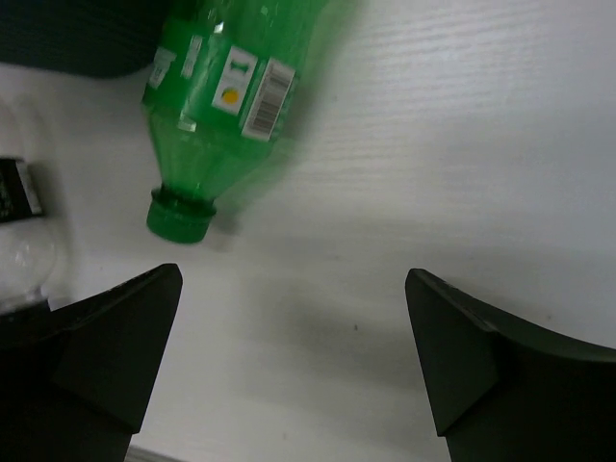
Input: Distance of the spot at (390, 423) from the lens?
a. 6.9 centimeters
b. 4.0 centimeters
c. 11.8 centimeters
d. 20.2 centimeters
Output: d
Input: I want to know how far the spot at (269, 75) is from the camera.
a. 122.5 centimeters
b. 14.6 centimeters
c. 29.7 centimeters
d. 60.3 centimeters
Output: b
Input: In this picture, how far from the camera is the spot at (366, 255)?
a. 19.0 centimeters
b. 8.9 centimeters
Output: a
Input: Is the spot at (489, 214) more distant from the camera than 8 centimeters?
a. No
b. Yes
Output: b
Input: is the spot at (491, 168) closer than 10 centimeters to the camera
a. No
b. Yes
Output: a
